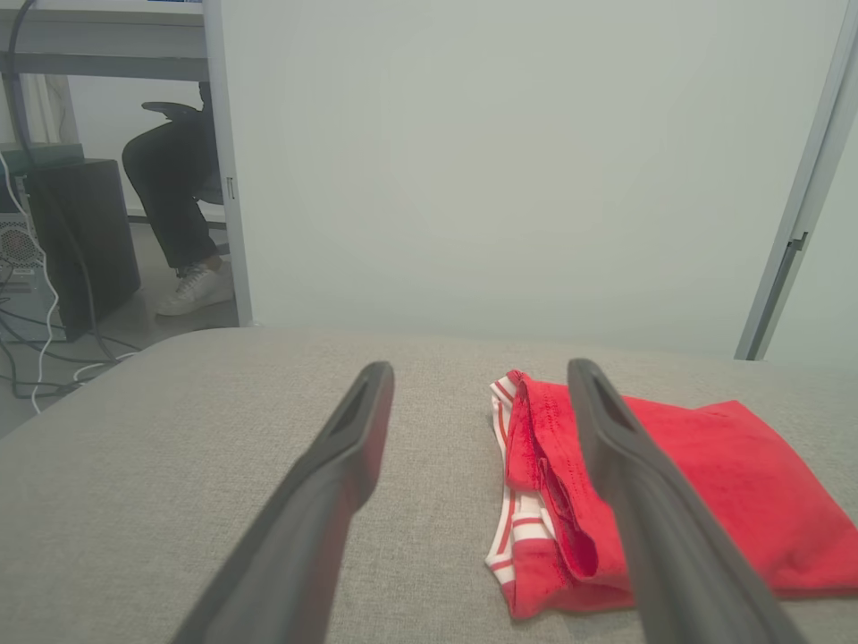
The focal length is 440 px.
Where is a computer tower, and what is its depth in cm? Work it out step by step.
Position in the image: (69, 193)
Endpoints: (30, 170), (63, 339)
Size in pixels = sqrt((63 - 30)**2 + (339 - 170)**2) = 172 px
Actual size ~ 45.8 cm
Distance = focal length * actual size / size in pixels = 440 * 45.8 / 172 = 117.2 cm
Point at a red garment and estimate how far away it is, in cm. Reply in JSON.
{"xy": [792, 530], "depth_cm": 24.3}
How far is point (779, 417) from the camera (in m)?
0.411
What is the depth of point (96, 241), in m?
1.348
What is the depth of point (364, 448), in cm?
7.7
